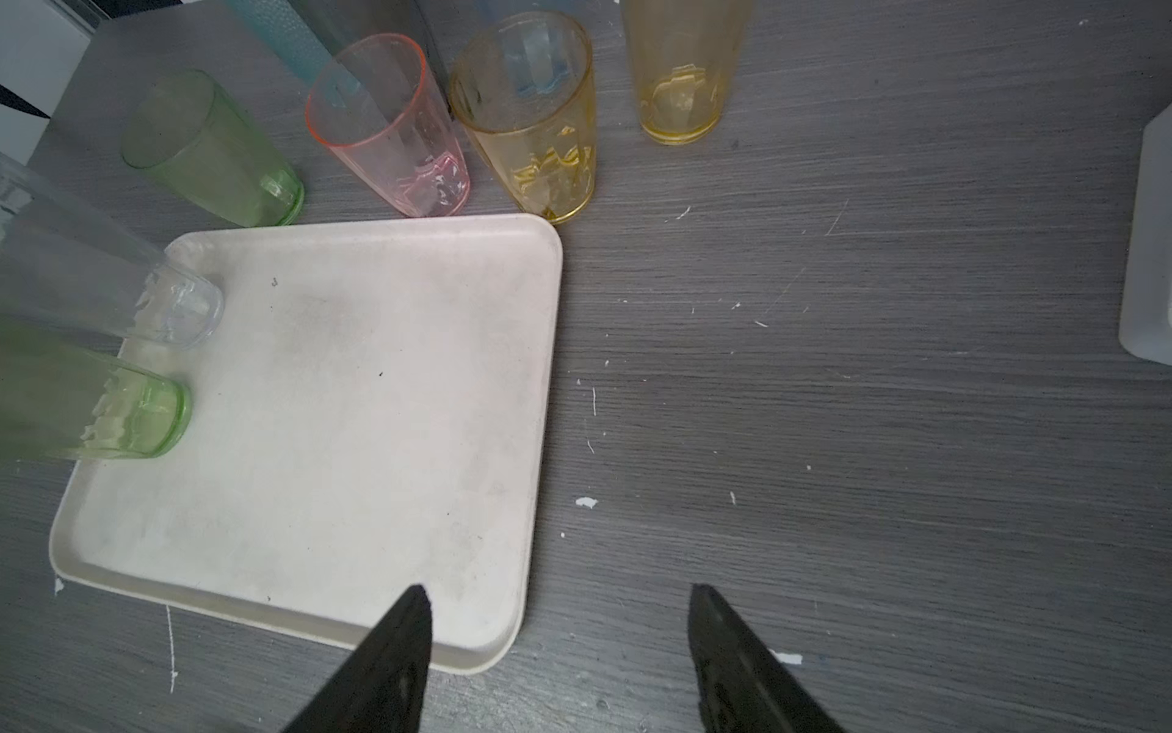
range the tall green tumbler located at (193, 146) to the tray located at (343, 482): 24 centimeters
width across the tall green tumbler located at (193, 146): 7 centimeters
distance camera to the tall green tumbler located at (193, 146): 28 centimeters
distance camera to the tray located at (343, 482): 28 centimeters
